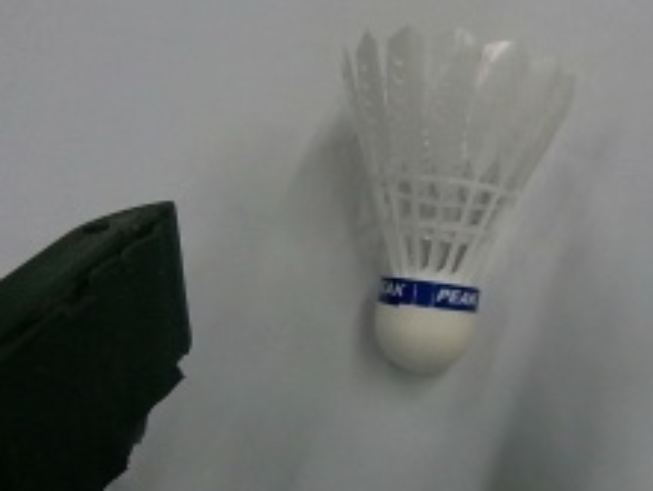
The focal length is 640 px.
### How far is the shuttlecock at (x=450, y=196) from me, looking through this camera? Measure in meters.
The estimated depth of the shuttlecock at (x=450, y=196) from the camera is 0.152 m.

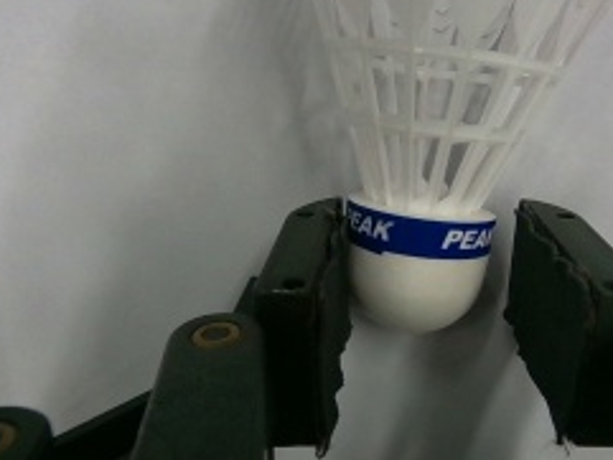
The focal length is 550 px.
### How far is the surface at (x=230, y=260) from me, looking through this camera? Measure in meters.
The estimated depth of the surface at (x=230, y=260) from the camera is 0.115 m.

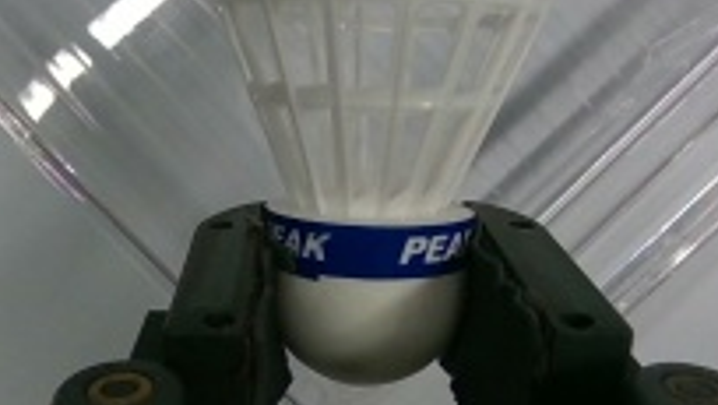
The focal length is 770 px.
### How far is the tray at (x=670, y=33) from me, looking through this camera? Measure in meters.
The estimated depth of the tray at (x=670, y=33) from the camera is 0.197 m.

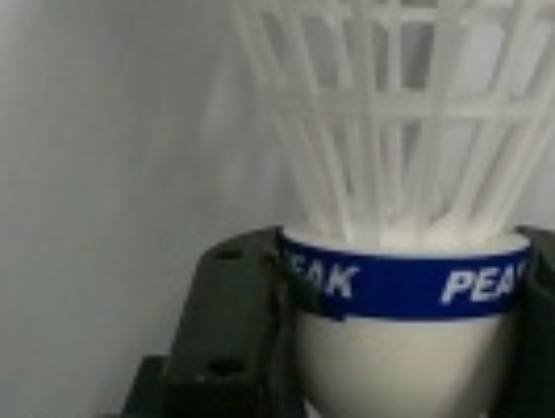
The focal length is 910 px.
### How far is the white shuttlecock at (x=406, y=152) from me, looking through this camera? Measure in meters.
The estimated depth of the white shuttlecock at (x=406, y=152) from the camera is 0.089 m.

